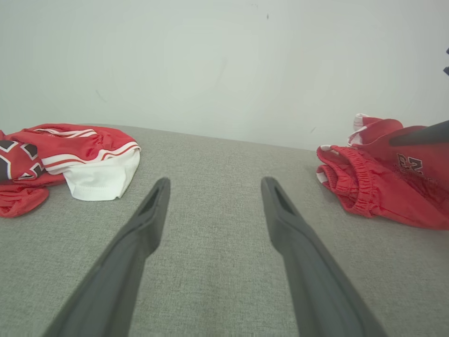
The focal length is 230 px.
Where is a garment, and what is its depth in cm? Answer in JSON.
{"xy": [407, 184], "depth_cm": 27.5}
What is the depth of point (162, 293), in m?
0.19
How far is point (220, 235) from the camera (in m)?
0.24
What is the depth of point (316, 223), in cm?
27.5
